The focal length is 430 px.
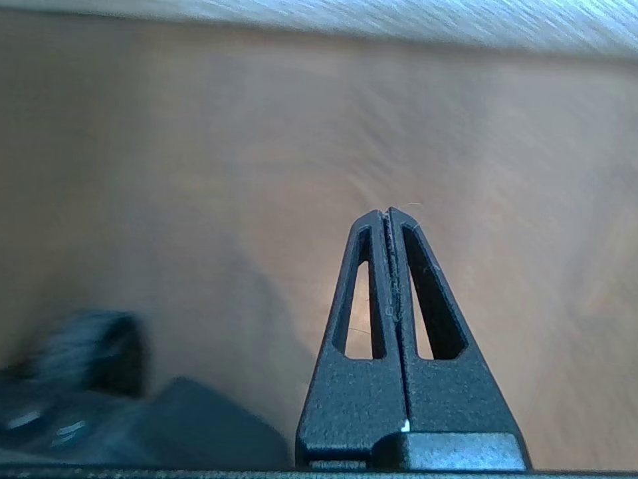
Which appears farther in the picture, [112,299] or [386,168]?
[112,299]

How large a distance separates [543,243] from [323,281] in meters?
0.25

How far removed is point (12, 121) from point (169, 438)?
39.6 centimetres

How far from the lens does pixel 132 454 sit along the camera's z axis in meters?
0.37

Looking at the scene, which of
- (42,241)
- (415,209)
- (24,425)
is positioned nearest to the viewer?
(24,425)

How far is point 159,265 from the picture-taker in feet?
1.79

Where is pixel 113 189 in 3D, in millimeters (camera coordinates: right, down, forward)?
(-242, -59, 522)

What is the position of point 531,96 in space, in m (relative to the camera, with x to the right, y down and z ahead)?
(0.209, -0.141, 0.407)

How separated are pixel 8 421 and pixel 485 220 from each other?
47.8 cm

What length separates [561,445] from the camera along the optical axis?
0.53 m

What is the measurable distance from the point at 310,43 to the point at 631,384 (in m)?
0.54

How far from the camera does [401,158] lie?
450 mm

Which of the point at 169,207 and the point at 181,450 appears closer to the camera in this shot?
the point at 181,450

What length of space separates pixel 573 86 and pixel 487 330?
0.916 feet

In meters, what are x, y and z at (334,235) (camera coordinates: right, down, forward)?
(0.018, -0.004, 0.493)

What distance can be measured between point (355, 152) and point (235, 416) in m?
0.36

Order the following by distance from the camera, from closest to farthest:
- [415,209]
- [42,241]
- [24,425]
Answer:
[24,425], [415,209], [42,241]

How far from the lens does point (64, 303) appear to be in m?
0.59

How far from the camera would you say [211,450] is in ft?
1.54

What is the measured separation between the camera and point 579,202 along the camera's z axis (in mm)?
431

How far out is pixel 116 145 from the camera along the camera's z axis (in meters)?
0.50

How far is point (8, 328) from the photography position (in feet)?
2.04
